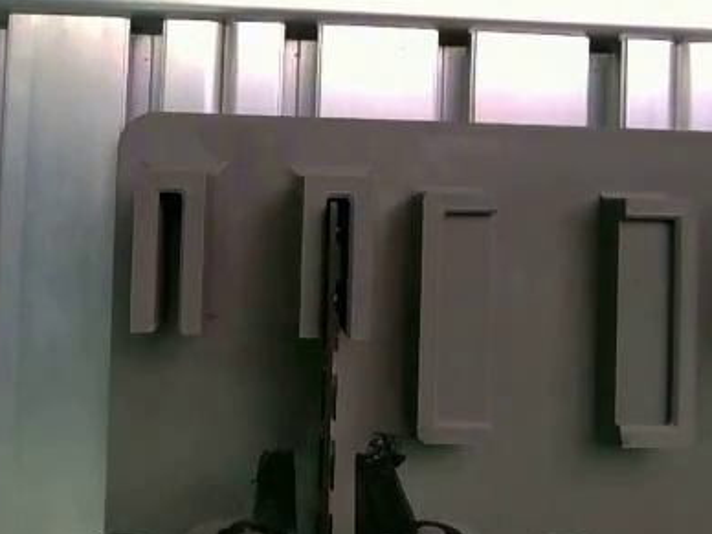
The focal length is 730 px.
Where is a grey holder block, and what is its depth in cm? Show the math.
Position in the image: (646, 230)
Edges: (647, 195), (647, 446)
Apparent size = 446 - 195 = 251 px
Actual size ≈ 5.8 cm
Depth = focal length * actual size / apparent size = 730 * 5.8 / 251 = 16.9 cm
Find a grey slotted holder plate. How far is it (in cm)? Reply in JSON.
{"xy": [663, 426], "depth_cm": 16.9}
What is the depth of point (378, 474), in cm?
13.8
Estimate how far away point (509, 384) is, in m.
0.179
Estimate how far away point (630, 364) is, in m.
0.170
